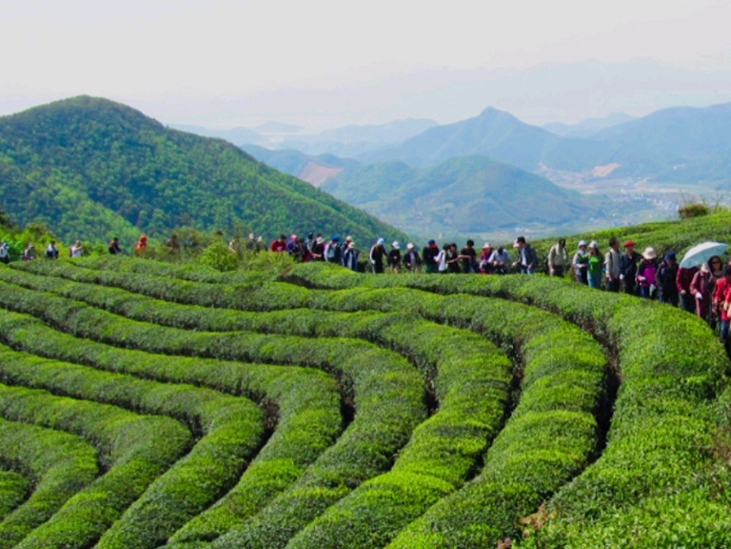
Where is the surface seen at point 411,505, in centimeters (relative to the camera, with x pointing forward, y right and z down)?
(1165, 63, 315)

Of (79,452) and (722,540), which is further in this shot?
(79,452)

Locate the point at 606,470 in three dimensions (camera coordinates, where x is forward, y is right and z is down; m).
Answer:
(10.62, 3.04, 2.46)

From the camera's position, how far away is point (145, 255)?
147 ft

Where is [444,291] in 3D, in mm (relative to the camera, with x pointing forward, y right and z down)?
(26563, 2480, 520)

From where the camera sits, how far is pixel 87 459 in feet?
67.7

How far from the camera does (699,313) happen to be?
59.5 feet

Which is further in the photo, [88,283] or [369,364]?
[88,283]

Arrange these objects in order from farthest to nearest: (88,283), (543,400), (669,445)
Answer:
(88,283), (543,400), (669,445)

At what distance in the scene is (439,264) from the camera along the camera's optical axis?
2950 cm

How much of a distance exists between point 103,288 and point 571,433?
26184 millimetres

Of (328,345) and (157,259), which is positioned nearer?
(328,345)

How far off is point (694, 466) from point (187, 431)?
13343 millimetres

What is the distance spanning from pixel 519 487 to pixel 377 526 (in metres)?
1.91

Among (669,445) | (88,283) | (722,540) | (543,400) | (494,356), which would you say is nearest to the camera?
(722,540)

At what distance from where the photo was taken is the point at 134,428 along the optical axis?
21.2 m

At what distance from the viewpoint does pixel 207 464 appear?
17235mm

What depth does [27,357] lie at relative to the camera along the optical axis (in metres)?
28.7

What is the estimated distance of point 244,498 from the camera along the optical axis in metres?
14.4

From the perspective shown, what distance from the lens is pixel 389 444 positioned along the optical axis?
15443 millimetres

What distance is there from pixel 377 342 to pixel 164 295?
521 inches

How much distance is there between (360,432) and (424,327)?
21.5 feet

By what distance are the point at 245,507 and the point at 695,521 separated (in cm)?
792
